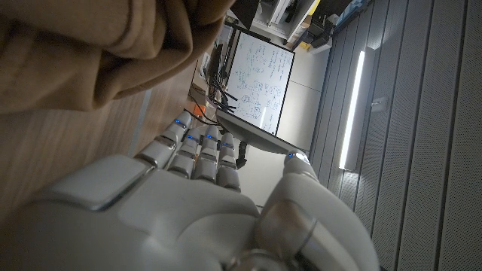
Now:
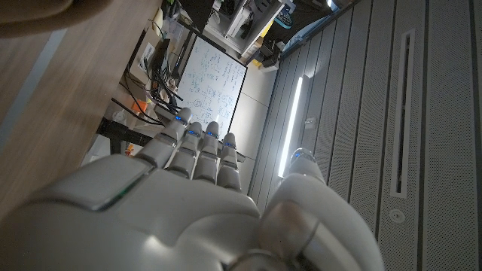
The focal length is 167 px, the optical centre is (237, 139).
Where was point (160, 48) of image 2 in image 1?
[215, 55]
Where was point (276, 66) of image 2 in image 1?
[328, 44]
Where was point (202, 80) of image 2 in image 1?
[249, 75]
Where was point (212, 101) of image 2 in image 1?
[260, 94]
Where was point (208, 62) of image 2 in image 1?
[253, 56]
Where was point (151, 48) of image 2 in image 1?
[207, 57]
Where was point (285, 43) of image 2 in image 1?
[338, 14]
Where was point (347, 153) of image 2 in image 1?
[438, 137]
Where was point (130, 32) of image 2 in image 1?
hidden
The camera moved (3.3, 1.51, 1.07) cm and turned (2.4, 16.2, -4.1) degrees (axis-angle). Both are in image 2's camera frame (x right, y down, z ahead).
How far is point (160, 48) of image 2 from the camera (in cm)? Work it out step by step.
In image 1: (215, 55)
Lens distortion: small, but non-square pixels can throw off triangulation
Depth ≈ 59.9 cm
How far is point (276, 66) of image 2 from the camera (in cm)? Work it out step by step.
In image 1: (328, 44)
Lens distortion: small, but non-square pixels can throw off triangulation
Depth ≈ 219.1 cm
